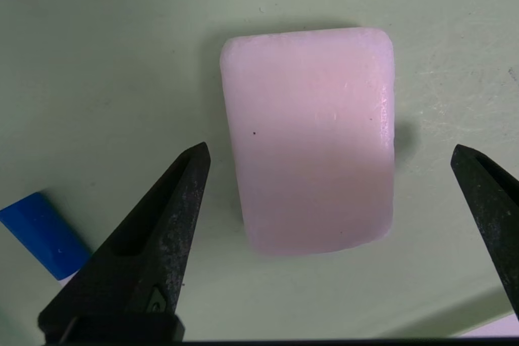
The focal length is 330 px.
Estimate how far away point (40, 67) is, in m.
0.130
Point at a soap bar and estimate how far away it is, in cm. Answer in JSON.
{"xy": [308, 80], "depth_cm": 11.0}
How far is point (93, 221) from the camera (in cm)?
15.1
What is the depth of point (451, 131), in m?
0.146
